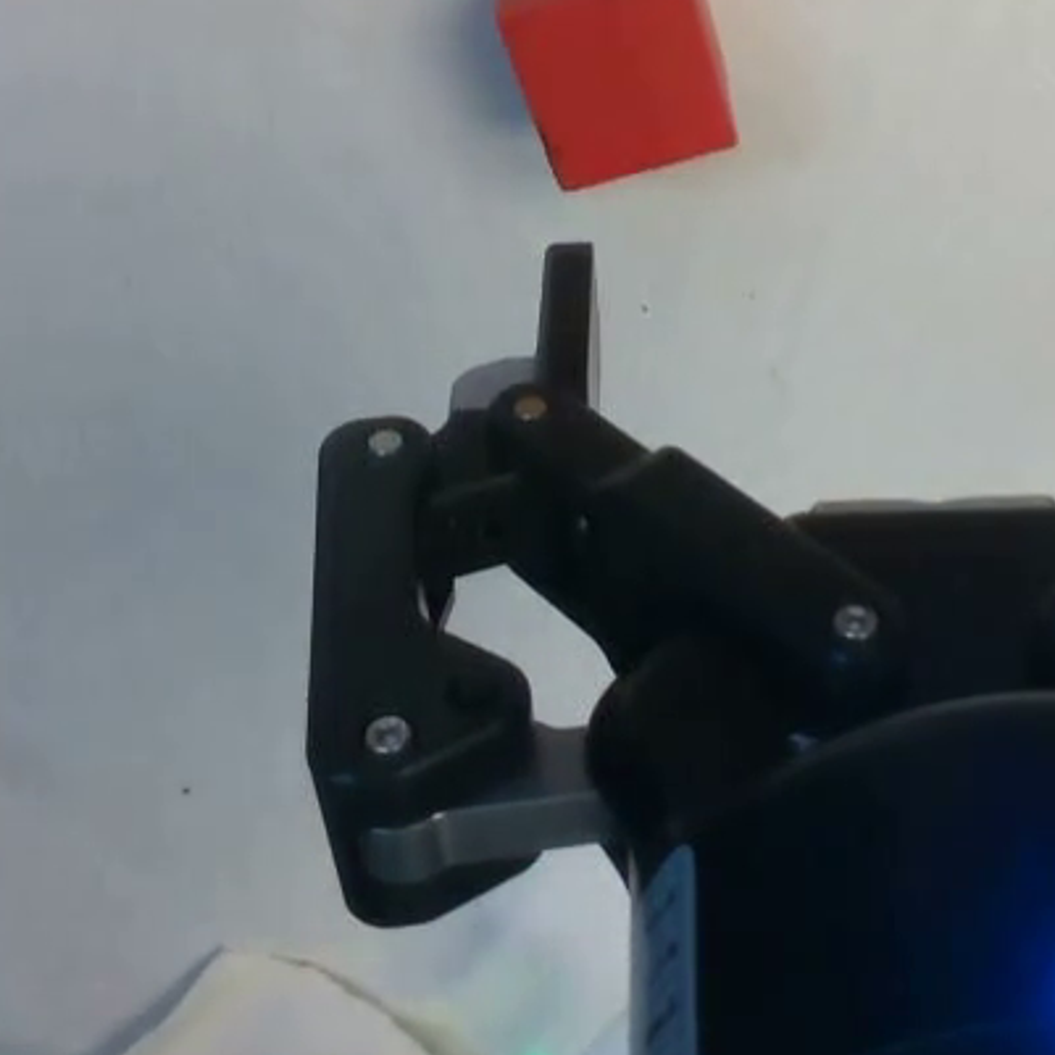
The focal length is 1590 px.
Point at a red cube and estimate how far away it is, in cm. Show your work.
Position in the image: (619, 46)
Opposite edges: (513, 76), (711, 21)
Size in pixels = √((711 - 513)² + (76 - 21)²) = 205 px
True size ≈ 5.1 cm
Distance = focal length · true size / size in pixels = 1590 · 5.1 / 205 = 39.6 cm
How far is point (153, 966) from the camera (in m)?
0.66
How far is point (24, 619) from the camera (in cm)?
55.7
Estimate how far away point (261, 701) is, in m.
0.58
